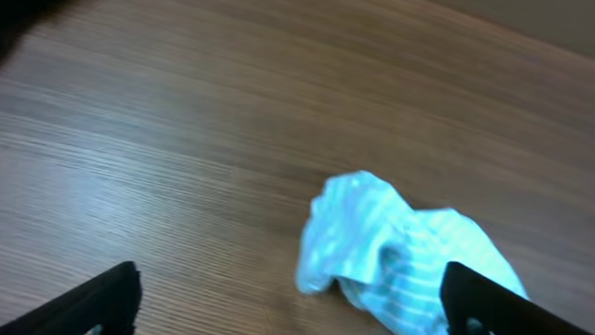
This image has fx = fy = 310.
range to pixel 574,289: 26.6 centimeters
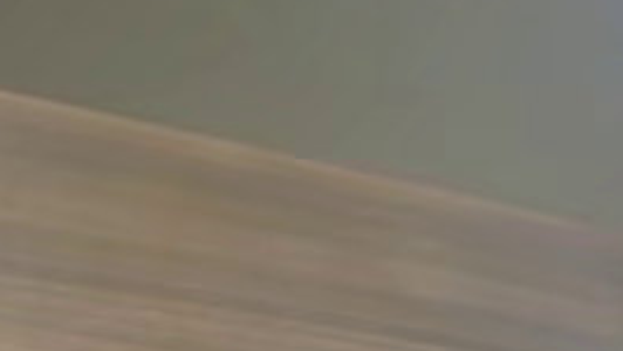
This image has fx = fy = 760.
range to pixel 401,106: 64.9 centimeters
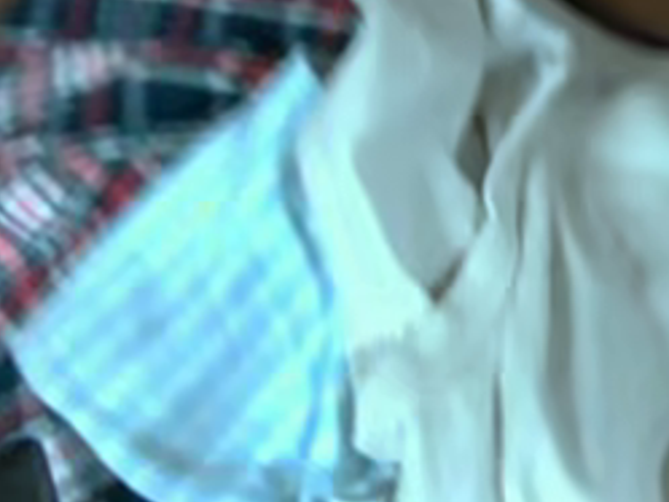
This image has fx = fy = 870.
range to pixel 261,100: 24.1 centimeters
